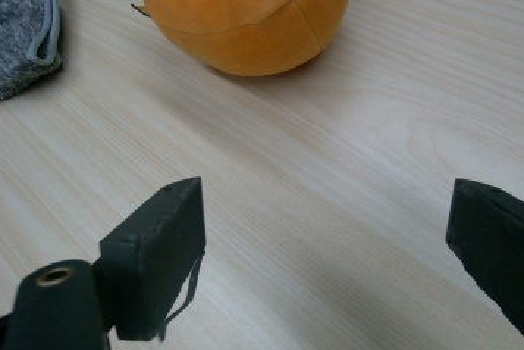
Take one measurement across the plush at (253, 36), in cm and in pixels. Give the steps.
True span ≈ 9.7 cm
Endpoints: (166, 36), (333, 36)
Span in the image = 333 - 166 = 167 px
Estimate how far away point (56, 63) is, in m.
0.241
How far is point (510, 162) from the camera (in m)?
0.171
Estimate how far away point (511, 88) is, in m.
0.189
